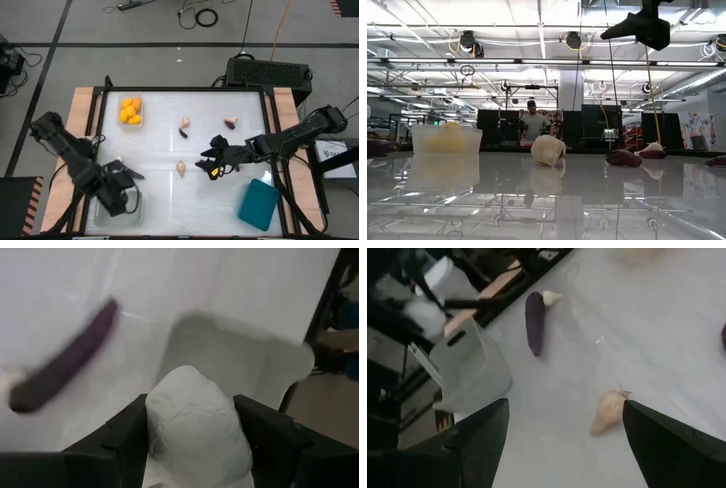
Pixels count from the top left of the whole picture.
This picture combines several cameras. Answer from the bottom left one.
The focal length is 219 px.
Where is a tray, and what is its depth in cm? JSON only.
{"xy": [236, 356], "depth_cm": 28.5}
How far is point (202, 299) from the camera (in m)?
0.269
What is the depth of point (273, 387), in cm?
25.1
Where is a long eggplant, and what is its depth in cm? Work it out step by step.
Location: (64, 362)
Endpoints: (13, 411), (117, 315)
Apparent span = √((117 - 13)² + (411 - 315)²) = 142 px
True span ≈ 15.9 cm
Depth = focal length · true span / apparent span = 219 · 15.9 / 142 = 24.5 cm
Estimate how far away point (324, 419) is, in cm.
115.3
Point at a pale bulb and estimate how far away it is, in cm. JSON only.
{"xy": [192, 416], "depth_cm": 8.4}
